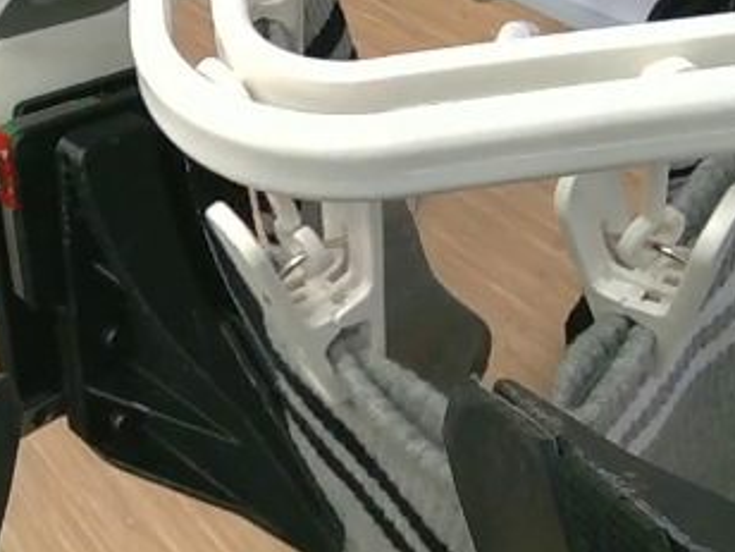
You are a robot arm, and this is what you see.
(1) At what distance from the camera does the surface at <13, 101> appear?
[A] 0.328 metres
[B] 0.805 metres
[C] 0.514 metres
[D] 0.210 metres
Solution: D
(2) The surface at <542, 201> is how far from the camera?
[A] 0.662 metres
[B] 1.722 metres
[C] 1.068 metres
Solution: A
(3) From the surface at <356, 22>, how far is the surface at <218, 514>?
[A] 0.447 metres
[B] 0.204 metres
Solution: A
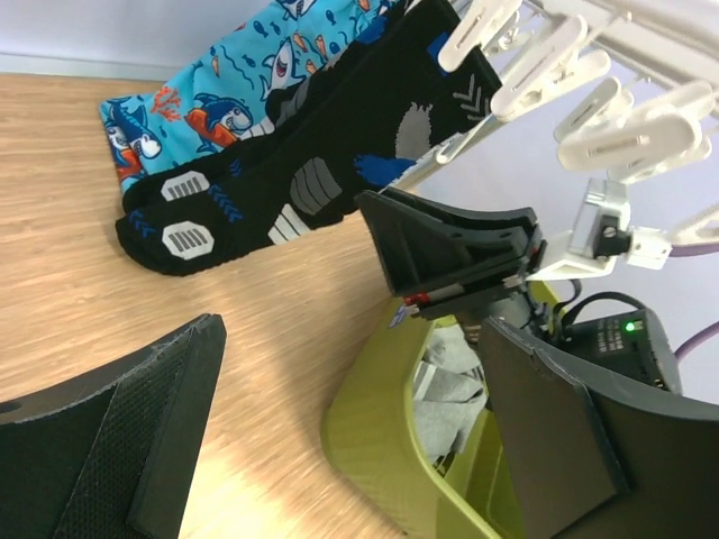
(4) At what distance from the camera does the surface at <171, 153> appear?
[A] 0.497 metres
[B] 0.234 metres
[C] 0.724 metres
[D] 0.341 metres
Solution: A
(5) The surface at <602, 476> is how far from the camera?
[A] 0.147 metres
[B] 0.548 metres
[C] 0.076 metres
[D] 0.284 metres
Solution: C
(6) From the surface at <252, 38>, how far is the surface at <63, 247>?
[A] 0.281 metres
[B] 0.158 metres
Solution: A
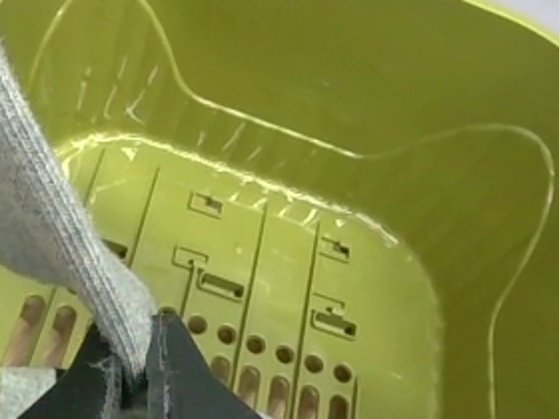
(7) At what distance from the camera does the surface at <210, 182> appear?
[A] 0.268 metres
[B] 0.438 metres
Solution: B
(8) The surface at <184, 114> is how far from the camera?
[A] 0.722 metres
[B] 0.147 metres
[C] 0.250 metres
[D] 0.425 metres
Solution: D
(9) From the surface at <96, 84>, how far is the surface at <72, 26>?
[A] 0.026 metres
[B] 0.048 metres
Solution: B
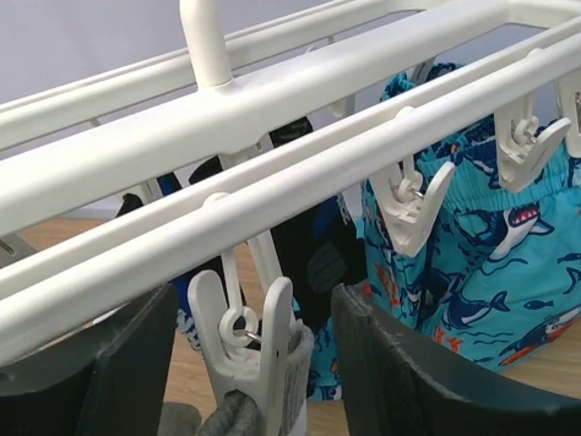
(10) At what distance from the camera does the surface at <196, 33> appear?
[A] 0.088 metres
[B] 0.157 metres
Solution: B
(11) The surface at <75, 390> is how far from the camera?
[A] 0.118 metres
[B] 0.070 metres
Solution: B
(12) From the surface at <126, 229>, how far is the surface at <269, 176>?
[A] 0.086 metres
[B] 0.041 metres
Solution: B
